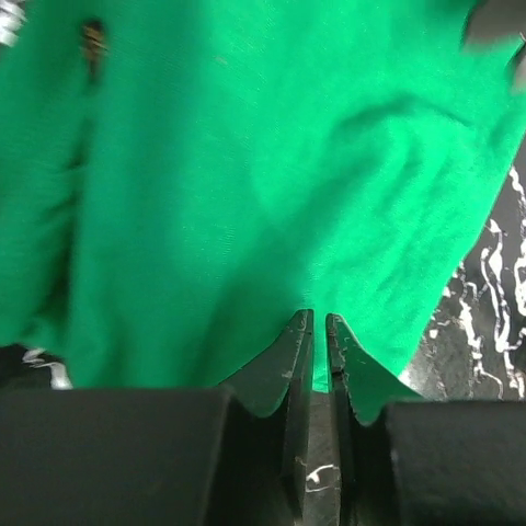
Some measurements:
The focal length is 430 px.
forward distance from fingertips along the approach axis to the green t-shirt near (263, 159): 52 millimetres
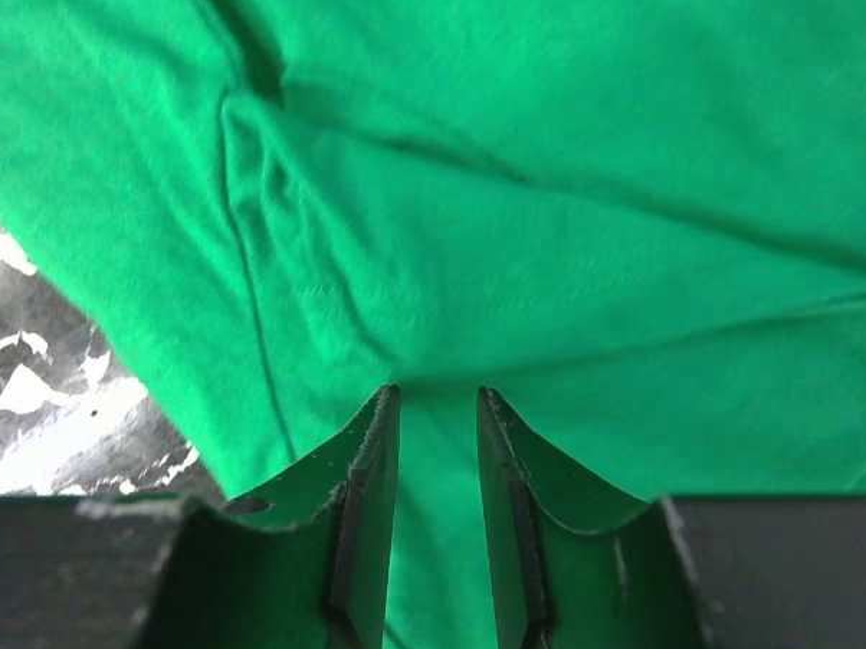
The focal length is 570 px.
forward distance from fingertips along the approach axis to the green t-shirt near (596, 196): 29 millimetres
